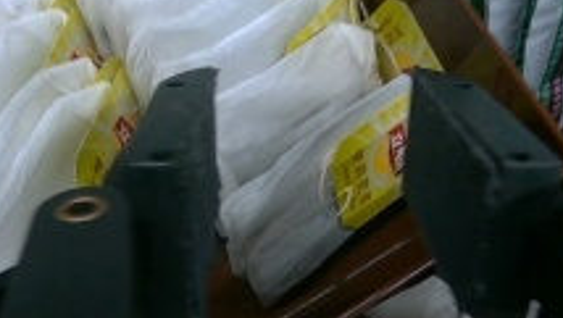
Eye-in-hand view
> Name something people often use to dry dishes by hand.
A dish towel
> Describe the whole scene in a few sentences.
Two dark gripper fingers reach toward a group of white tea bags with yellow paper tags on strings. The tea bags are packed side by side in a brown container. More packets, white with some green, are partly visible at the top right.
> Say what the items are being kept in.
A brown box or tray
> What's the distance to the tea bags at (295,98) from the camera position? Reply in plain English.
The tea bags at (295,98) sits 128 mm from the camera.
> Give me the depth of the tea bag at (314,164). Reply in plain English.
The depth of the tea bag at (314,164) is 123 mm.
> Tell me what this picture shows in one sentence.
A dark gripper is positioned around a white tea bag with a yellow tag, among other similar tea bags.
